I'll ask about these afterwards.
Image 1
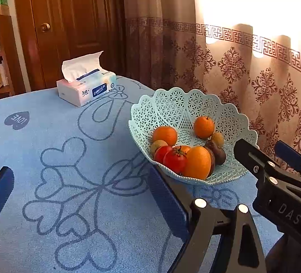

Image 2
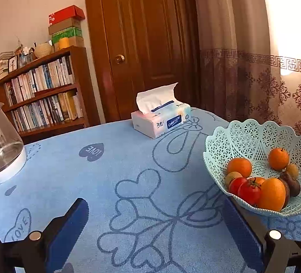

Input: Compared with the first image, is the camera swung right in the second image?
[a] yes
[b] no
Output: b
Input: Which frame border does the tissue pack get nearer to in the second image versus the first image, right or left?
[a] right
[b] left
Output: a
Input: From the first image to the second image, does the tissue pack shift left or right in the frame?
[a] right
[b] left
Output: a
